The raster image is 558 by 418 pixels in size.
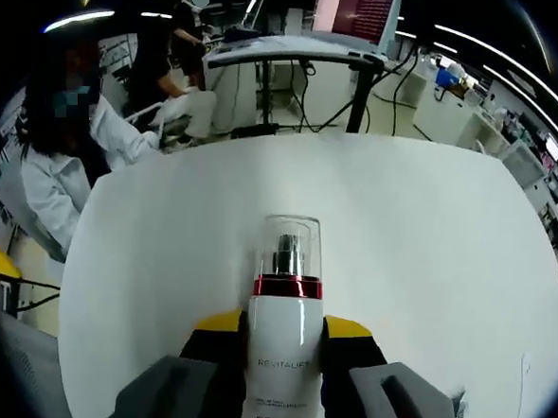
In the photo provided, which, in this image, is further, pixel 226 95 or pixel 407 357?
pixel 226 95

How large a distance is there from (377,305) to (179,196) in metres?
0.223

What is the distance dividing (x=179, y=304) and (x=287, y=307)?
0.099 meters

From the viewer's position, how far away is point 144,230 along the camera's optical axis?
174 mm

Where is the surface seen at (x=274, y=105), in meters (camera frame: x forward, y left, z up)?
(1.817, 0.055, 1.050)

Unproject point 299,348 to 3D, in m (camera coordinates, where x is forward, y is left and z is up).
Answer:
(0.078, -0.009, -0.066)

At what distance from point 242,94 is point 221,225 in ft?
4.824

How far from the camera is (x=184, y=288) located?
0.140 meters

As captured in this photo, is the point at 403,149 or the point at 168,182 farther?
the point at 403,149

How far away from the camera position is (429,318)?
0.119 meters

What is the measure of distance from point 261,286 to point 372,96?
139.04 inches

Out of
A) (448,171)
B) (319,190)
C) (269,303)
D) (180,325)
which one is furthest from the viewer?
(448,171)

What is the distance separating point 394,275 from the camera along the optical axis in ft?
0.486

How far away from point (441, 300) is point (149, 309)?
0.870 ft

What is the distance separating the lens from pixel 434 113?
166.6cm

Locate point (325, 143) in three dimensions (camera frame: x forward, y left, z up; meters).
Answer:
(0.272, -0.066, 0.096)

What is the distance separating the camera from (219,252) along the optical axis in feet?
0.534

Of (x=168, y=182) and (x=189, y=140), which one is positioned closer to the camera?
(x=168, y=182)

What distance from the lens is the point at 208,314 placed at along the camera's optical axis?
0.128 metres

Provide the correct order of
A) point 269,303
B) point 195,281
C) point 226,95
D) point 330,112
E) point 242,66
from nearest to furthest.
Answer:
point 269,303 < point 195,281 < point 242,66 < point 226,95 < point 330,112

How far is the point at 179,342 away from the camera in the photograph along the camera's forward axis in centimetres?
11.1

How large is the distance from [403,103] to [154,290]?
12.459 ft

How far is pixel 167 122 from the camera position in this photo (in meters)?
1.009
